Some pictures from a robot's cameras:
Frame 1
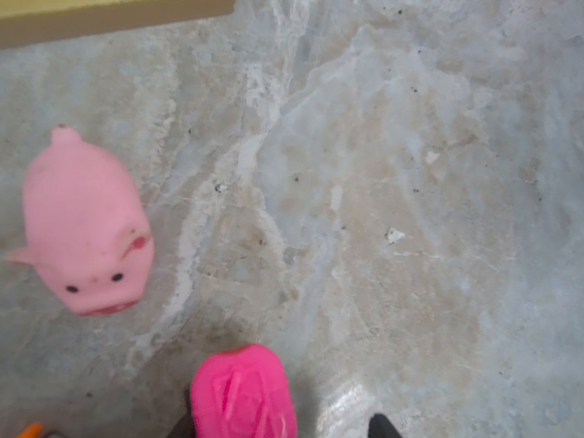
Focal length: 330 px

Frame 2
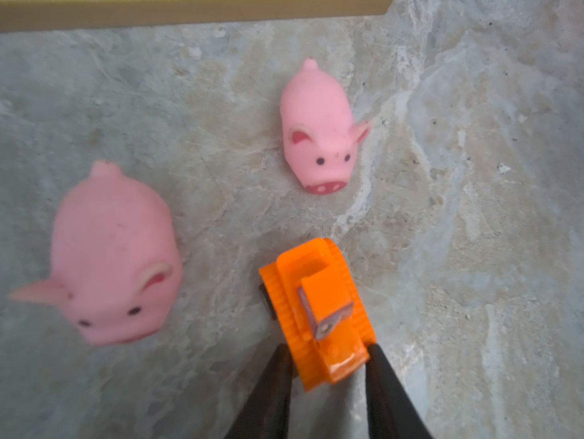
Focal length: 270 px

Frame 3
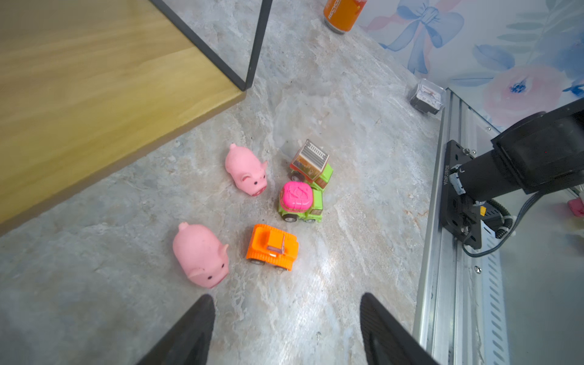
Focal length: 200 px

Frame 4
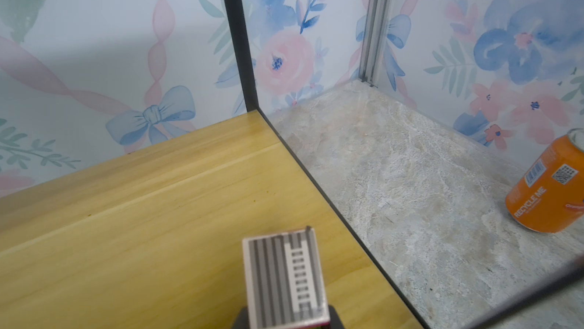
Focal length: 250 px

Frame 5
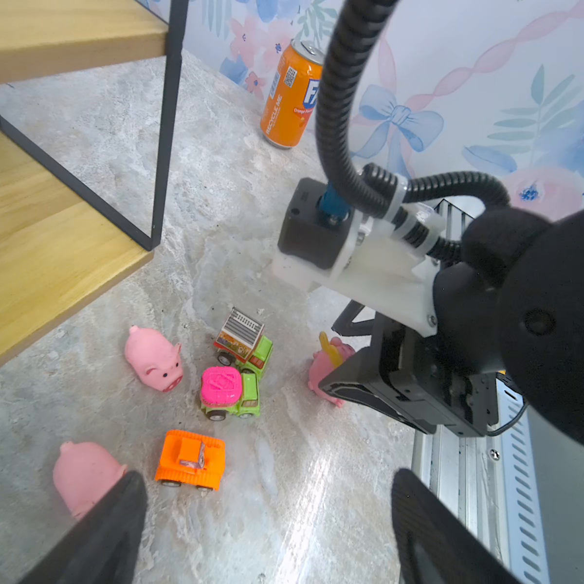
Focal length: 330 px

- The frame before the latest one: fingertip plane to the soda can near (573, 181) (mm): 166
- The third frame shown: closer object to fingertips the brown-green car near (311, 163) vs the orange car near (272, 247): orange car
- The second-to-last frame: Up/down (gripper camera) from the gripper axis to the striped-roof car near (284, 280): up
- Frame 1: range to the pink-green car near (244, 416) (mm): 80
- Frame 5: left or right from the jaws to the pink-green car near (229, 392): left
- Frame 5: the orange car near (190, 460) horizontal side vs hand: left
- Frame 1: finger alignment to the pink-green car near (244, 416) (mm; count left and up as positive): (9, 17)
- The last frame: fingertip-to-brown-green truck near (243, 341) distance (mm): 161
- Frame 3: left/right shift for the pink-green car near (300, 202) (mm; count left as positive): -14
